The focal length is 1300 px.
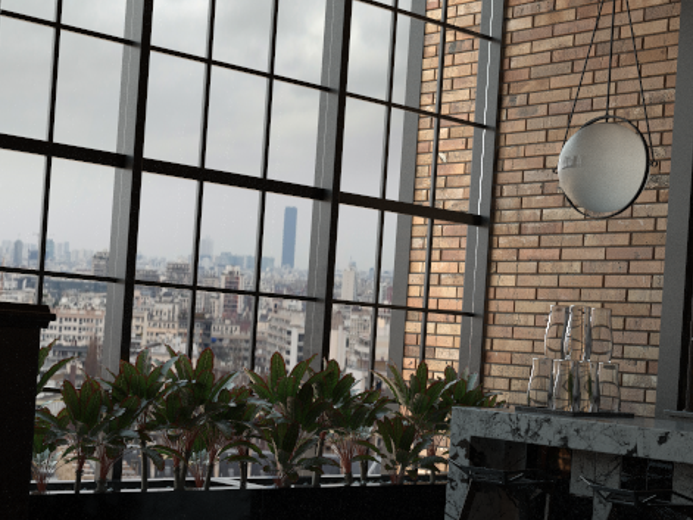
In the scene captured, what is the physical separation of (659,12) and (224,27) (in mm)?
2251

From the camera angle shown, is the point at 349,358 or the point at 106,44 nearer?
the point at 106,44

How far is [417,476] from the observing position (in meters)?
6.19

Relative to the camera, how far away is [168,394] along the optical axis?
17.8ft

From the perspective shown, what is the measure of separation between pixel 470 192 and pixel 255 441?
2.04 m

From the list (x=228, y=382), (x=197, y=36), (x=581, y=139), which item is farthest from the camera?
(x=197, y=36)

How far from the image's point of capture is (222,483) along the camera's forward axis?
5.77 meters

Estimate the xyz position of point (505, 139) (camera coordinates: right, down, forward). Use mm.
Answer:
(890, -677, 7530)

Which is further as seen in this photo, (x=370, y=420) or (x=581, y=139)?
(x=370, y=420)

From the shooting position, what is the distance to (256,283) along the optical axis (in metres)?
6.40

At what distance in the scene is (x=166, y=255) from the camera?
6.04 meters

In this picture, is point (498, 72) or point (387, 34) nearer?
point (387, 34)

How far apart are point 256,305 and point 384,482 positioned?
44.9 inches

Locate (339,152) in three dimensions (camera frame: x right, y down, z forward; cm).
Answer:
(-4, -54, 669)

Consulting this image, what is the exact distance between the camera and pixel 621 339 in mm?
6837

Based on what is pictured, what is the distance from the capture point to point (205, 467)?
20.3 feet

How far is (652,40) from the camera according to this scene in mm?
6893

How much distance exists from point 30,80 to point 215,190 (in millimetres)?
1098

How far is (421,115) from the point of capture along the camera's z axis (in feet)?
23.7

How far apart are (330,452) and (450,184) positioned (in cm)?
169

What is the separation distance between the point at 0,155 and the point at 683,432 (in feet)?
9.70

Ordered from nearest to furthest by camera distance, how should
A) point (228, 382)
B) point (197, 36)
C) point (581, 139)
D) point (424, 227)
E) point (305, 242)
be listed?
point (581, 139) → point (228, 382) → point (197, 36) → point (305, 242) → point (424, 227)

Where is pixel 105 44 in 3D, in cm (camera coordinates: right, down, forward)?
(-108, -96, 581)
